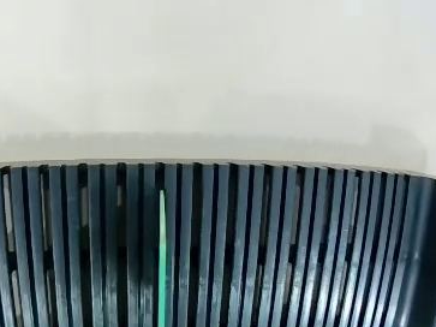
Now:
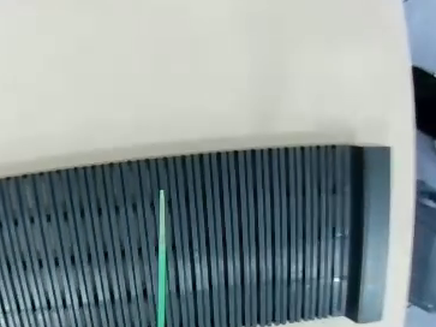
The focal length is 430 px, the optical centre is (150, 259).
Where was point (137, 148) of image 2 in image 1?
[30, 143]
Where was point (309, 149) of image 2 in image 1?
[367, 175]
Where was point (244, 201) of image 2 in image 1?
[237, 269]
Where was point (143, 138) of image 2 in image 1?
[44, 124]
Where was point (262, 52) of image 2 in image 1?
out of view
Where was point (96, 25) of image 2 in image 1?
out of view
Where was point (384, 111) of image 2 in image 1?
out of view
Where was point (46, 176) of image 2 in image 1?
out of view
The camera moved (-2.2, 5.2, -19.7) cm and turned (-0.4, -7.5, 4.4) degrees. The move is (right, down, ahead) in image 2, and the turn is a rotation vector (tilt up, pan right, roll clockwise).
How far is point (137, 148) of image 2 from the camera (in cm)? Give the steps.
Same point in image 1: (30, 143)
Lens distortion: too large to triangulate
Estimated depth ≈ 38.6 cm
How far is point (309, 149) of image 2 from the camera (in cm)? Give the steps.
Same point in image 1: (367, 175)
Lens distortion: too large to triangulate
Estimated depth ≈ 36.8 cm
